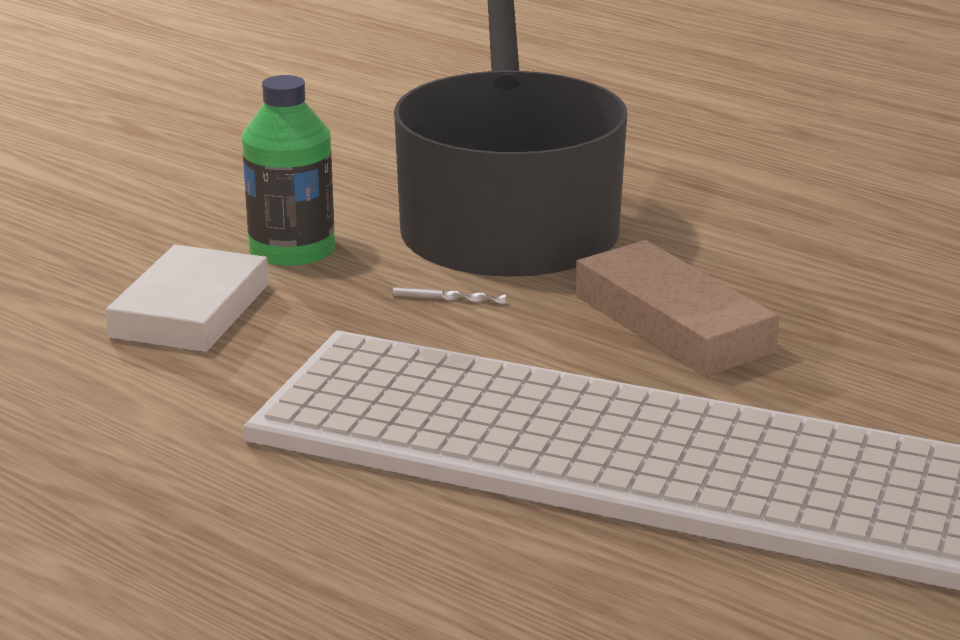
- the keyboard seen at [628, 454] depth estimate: 102.9 cm
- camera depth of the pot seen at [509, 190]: 124.2 cm
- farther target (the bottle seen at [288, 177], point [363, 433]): The bottle seen at [288, 177]
